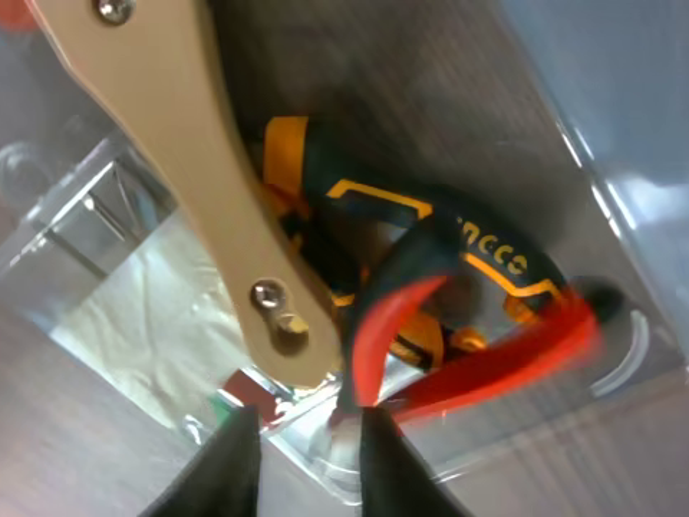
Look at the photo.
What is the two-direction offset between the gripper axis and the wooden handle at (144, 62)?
left 35 mm, then up 68 mm

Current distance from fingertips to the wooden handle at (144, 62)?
85 mm

